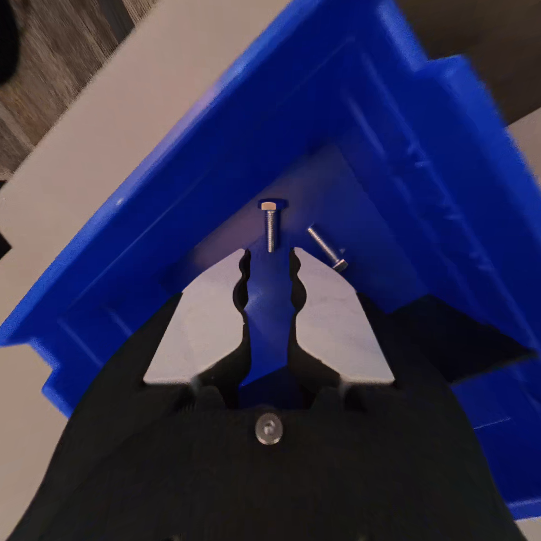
Operator: From the camera, how far is the spot at (322, 369)?
Robot: 2.6 in
Operator: The spot at (139, 15) and the spot at (414, 293): which of them is farther from the lens?
Robot: the spot at (139, 15)
Operator: how about the spot at (190, 289), is it farther than 2 in from the camera
Robot: yes
Operator: Give me the range from the camera to the spot at (35, 254).
Robot: 8.9 in
